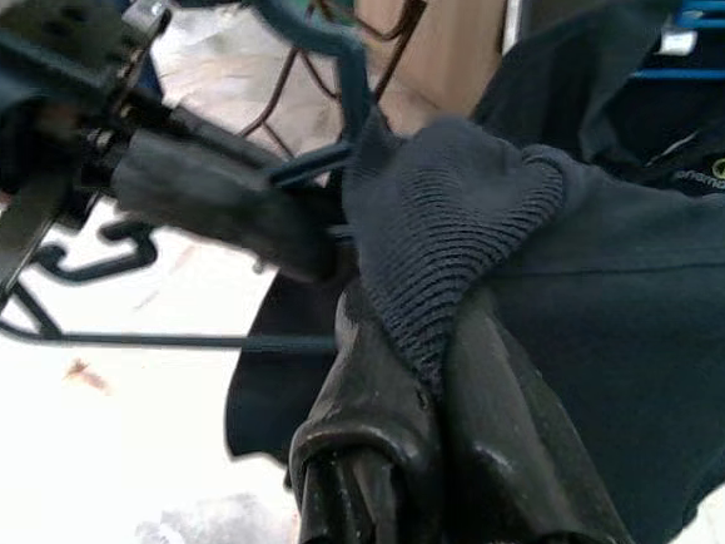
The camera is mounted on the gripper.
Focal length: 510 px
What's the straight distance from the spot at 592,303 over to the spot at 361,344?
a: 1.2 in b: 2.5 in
b: 2.5 in
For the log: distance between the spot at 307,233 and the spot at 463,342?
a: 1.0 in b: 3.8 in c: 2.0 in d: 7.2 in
b: 3.8 in
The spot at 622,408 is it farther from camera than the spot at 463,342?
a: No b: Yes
b: Yes
